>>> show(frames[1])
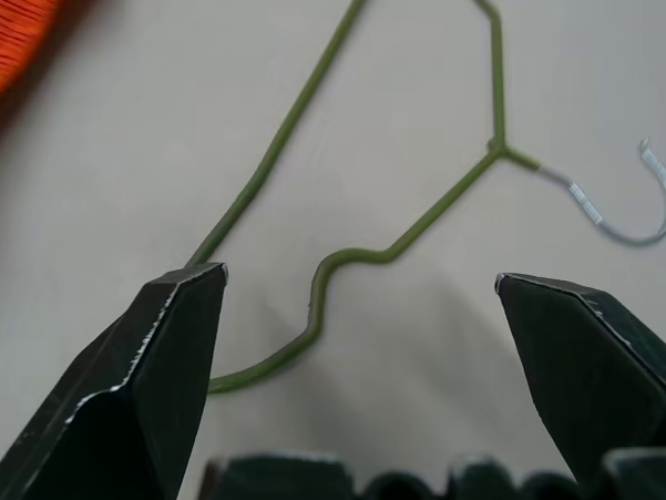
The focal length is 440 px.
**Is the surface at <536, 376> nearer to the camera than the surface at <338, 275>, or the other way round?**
surface at <536, 376>

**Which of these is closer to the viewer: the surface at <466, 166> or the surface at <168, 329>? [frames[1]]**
surface at <168, 329>

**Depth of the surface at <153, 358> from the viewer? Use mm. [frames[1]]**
61

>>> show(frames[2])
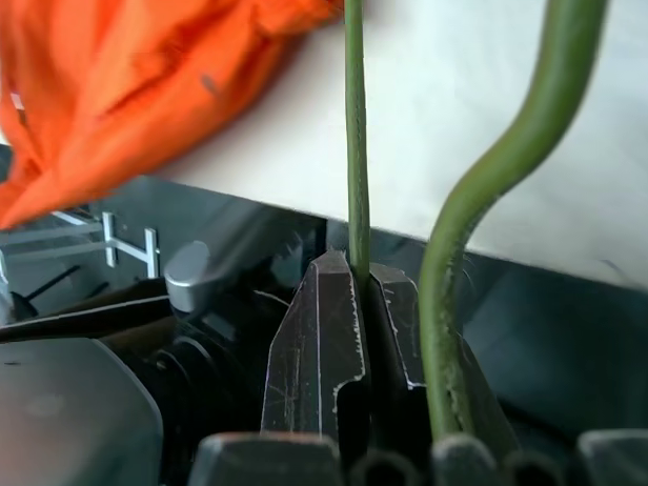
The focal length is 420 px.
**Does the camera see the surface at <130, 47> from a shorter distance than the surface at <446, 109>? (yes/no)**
No.

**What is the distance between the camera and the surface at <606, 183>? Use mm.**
124

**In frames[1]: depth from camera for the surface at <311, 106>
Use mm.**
180

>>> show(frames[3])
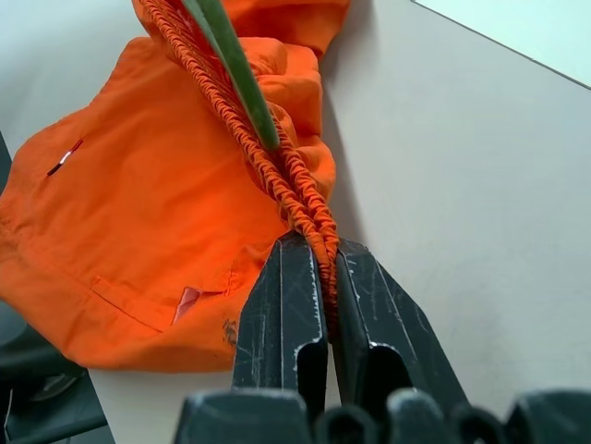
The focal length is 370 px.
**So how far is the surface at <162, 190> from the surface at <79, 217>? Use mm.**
58

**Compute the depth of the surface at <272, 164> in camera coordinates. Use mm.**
93

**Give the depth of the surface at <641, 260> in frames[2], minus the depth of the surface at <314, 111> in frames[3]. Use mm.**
-58

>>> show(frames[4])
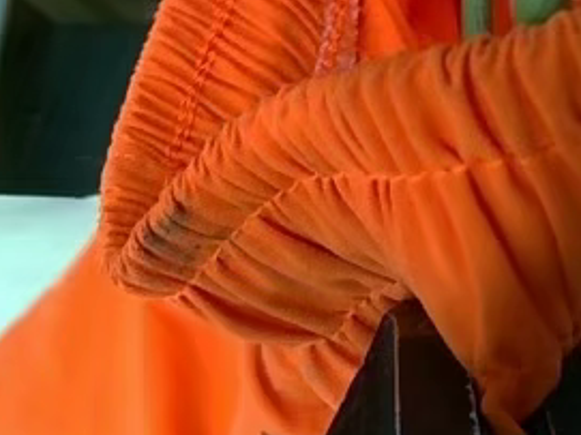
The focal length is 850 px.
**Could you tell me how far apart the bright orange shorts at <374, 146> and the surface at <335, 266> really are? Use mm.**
25

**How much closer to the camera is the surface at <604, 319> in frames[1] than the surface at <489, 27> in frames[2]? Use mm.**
70

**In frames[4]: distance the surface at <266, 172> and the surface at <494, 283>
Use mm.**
30

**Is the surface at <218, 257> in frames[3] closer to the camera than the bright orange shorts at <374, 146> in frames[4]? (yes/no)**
No.

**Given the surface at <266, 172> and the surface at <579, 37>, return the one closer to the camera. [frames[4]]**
surface at <579, 37>

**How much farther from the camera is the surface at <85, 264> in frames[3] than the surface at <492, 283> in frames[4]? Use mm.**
151

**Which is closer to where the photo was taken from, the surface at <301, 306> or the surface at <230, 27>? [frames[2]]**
surface at <301, 306>

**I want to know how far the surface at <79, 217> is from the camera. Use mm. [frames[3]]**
236

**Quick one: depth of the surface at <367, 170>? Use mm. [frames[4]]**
74

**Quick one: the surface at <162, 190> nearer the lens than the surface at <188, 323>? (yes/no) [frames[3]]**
No.

